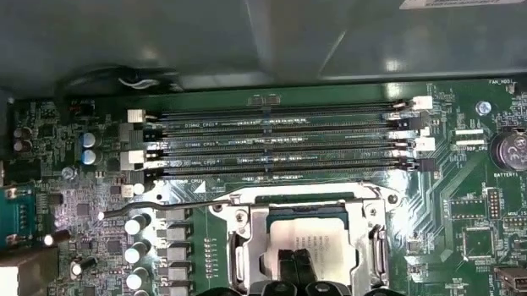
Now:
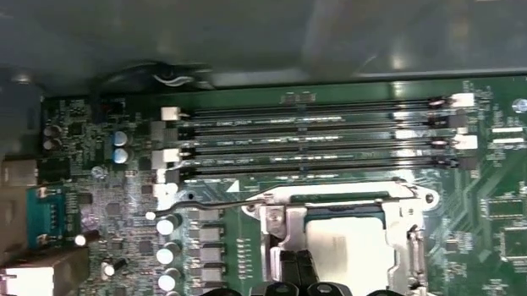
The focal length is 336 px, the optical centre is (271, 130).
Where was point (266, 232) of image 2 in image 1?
[231, 232]
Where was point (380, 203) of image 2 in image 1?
[343, 204]
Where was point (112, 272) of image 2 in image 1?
[78, 271]
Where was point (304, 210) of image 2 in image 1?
[268, 210]
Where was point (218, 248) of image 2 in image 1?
[185, 247]
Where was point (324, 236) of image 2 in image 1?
[287, 236]
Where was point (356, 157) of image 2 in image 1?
[320, 159]
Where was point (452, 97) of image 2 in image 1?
[413, 100]
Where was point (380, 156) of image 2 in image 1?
[344, 157]
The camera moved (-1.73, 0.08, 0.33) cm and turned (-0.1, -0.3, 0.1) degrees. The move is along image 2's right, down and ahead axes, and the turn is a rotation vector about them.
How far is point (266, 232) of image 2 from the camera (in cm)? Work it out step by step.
Match in image 1: (231, 232)
Lens distortion: small
With the camera's turn undone = (231, 232) rotated by (0.1, 0.3, -0.1) degrees = (233, 231)
Disparity in x = 233 - 266 = -33 px
Pixels from centre = 233 - 271 = -38 px
Depth = (focal length · move right - pixels from centre · move ahead) / disparity = (336 · (-1.73) - (-38) · 0.33) / (-33) = (-581.28 - (-12.54)) / (-33) = -568.74 / (-33) = 17.2 cm
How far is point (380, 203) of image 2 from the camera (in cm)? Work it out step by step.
Match in image 1: (343, 204)
Lens distortion: small
With the camera's turn undone = (343, 204) rotated by (0.1, 0.3, -0.1) degrees = (345, 203)
Disparity in x = 345 - 380 = -35 px
Pixels from centre = 345 - 271 = 74 px
Depth = (focal length · move right - pixels from centre · move ahead) / disparity = (336 · (-1.73) - 74 · 0.33) / (-35) = (-581.28 - 24.42) / (-35) = -605.7 / (-35) = 17.3 cm
